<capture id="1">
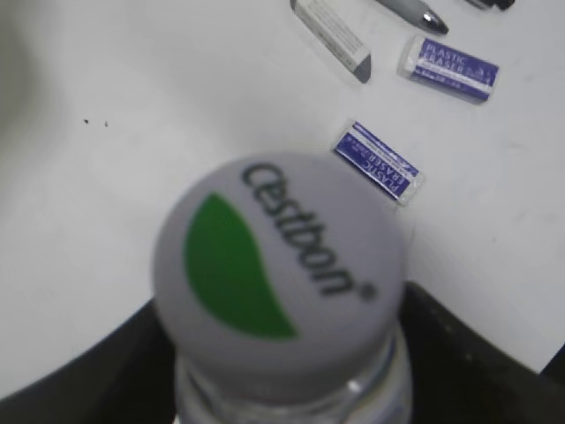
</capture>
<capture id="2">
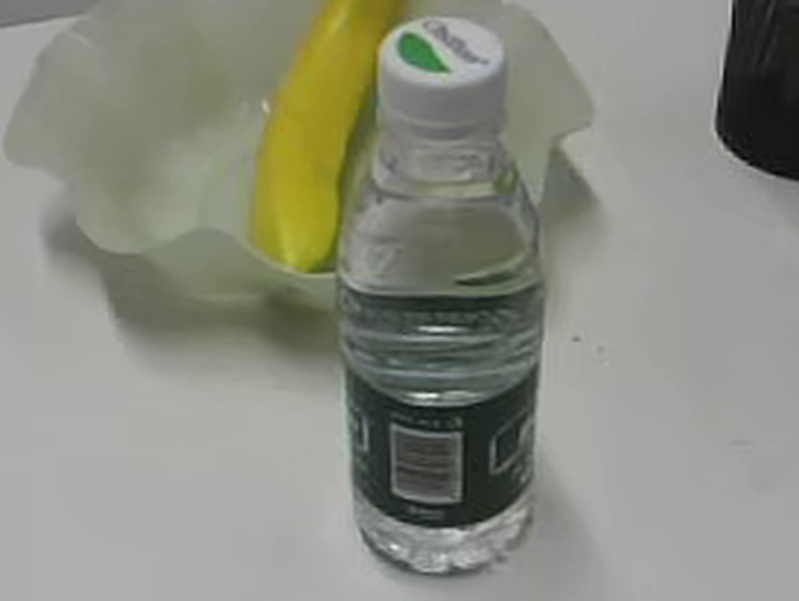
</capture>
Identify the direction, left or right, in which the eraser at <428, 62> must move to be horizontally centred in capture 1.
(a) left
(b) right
a
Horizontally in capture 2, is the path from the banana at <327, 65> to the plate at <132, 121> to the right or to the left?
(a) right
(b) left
b
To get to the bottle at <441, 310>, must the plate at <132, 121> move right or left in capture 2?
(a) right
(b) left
a
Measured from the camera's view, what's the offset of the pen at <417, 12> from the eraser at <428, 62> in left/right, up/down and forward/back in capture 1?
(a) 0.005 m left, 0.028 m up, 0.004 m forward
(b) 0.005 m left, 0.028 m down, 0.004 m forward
a
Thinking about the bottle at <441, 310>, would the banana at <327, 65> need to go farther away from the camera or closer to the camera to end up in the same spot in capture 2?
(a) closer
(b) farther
a
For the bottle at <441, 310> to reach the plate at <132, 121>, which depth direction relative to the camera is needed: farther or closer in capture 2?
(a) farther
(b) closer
a
